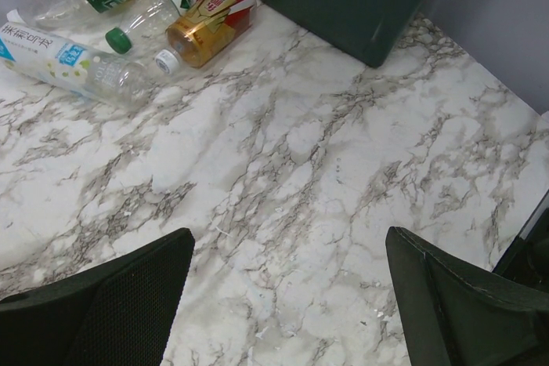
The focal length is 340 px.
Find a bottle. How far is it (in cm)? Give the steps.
Pixel: (74, 67)
Opposite edges: (54, 85), (69, 40)
Size in the image = sqrt((69 - 54)**2 + (85 - 40)**2) = 47 px
Physical size ~ 6.0 cm
Depth = focal length * physical size / size in the image = 340 * 6.0 / 47 = 43.4 cm
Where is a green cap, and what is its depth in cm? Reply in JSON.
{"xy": [116, 37], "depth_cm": 46.5}
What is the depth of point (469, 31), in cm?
66.3
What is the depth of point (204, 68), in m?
0.527
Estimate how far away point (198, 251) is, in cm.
42.6
